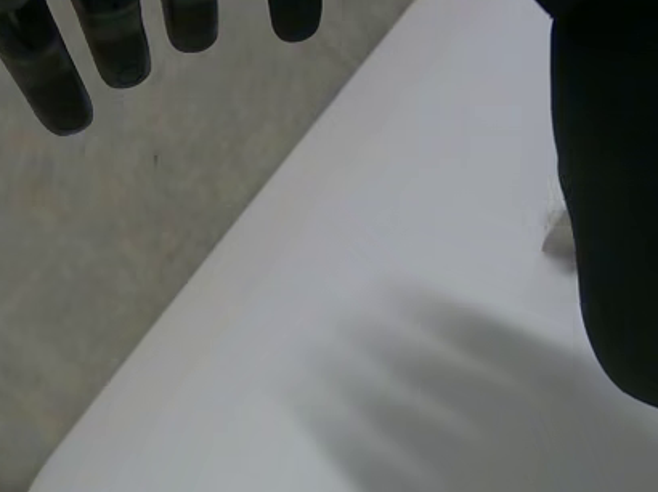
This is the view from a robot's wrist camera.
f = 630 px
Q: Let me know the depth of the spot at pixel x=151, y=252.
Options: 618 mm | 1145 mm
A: 618 mm
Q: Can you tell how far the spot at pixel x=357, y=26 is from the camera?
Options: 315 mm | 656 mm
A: 656 mm
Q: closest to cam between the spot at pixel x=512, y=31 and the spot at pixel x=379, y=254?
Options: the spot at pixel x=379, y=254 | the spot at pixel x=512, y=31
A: the spot at pixel x=379, y=254
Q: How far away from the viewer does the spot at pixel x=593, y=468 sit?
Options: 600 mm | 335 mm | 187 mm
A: 187 mm
